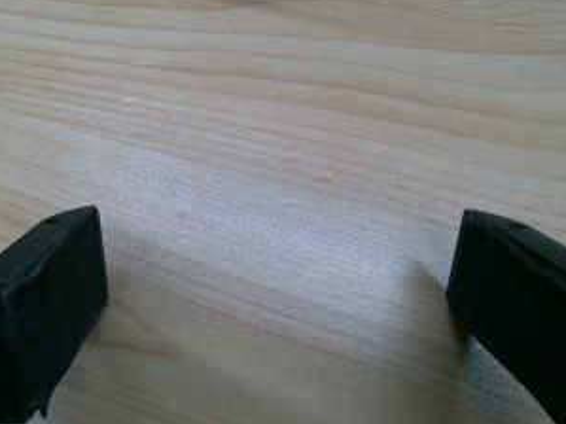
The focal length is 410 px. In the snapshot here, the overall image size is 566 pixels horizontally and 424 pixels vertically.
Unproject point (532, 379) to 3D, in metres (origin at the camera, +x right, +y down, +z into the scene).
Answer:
(0.042, 0.028, 0.073)

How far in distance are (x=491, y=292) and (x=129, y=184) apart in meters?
0.090

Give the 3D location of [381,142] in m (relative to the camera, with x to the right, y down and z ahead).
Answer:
(0.029, -0.021, 0.126)

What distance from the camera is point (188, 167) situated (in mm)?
116

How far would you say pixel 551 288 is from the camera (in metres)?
0.069

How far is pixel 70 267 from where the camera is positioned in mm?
73

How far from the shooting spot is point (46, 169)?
111 millimetres

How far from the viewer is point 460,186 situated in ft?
0.399

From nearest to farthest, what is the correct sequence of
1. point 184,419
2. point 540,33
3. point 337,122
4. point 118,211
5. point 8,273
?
1. point 8,273
2. point 184,419
3. point 118,211
4. point 337,122
5. point 540,33

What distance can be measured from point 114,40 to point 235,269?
0.301 ft

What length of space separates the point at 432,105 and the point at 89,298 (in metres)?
0.114

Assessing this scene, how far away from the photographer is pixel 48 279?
6.6cm

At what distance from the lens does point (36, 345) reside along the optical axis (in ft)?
0.202

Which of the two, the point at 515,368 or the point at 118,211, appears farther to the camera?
the point at 118,211

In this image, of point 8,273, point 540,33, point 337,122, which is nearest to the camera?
point 8,273

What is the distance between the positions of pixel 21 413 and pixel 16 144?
0.084 meters

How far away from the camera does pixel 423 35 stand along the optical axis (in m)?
0.149

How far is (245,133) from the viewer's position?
0.123 metres

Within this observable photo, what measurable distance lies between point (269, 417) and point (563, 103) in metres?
0.131

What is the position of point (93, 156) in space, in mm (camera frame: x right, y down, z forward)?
(-55, -16, 114)

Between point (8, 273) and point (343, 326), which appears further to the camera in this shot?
point (343, 326)

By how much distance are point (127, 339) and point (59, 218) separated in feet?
0.108

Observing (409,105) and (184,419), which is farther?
(409,105)
